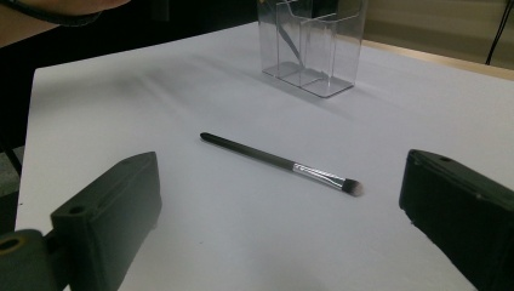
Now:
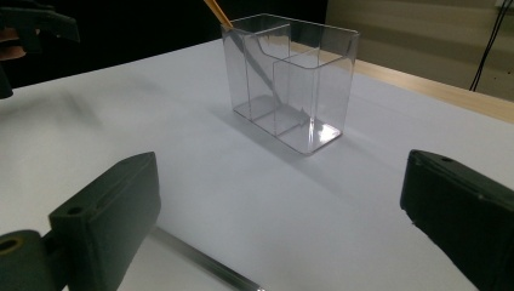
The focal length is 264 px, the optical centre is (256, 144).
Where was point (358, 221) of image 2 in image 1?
[366, 133]
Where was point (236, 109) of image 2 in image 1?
[266, 71]
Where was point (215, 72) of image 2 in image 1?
[242, 48]
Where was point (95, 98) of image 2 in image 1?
[143, 67]
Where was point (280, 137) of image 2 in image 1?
[303, 87]
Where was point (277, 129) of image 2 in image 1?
[300, 82]
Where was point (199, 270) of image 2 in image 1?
[250, 160]
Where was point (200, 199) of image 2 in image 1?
[244, 124]
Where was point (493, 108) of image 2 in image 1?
[485, 72]
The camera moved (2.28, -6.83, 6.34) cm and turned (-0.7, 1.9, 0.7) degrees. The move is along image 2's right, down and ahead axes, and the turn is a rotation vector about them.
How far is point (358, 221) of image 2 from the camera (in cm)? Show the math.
In image 1: (366, 133)
Lens distortion: small
Without the rotation = (366, 133) rotated by (0.7, -1.9, -0.7) degrees = (356, 129)
Disparity in y = 129 - 221 = -92 px
Pixels from centre = 129 - 144 = -15 px
Depth = (focal length * move down - pixels from centre * move ahead) / disparity = (264 * (-6.83) - (-15) * 6.34) / (-92) = (-1803.12 - (-95.1)) / (-92) = -1708.02 / (-92) = 18.6 cm
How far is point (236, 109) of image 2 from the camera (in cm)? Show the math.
In image 1: (266, 71)
Lens distortion: small
Without the rotation = (266, 71) rotated by (0.7, -1.9, -0.7) degrees = (256, 68)
Disparity in y = 68 - 109 = -41 px
Pixels from centre = 68 - 144 = -76 px
Depth = (focal length * move down - pixels from centre * move ahead) / disparity = (264 * (-6.83) - (-76) * 6.34) / (-41) = (-1803.12 - (-481.84)) / (-41) = -1321.28 / (-41) = 32.2 cm
